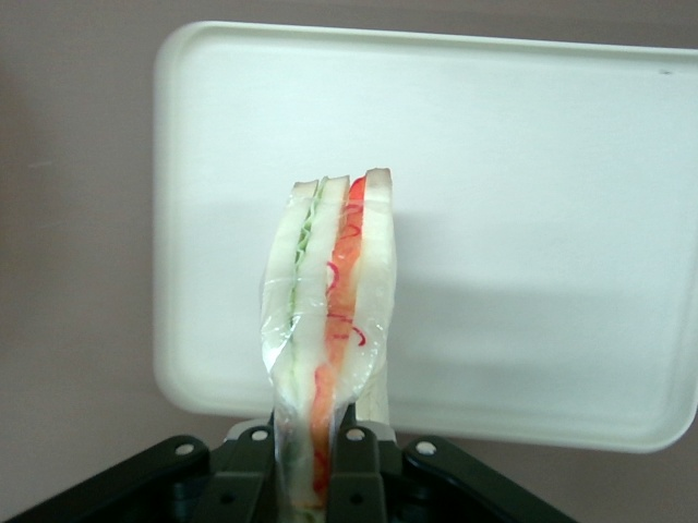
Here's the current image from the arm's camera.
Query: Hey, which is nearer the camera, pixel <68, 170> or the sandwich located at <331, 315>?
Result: sandwich located at <331, 315>
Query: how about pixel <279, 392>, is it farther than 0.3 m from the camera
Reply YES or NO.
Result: NO
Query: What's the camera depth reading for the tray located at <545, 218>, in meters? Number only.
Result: 0.284
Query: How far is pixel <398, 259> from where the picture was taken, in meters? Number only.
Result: 0.294
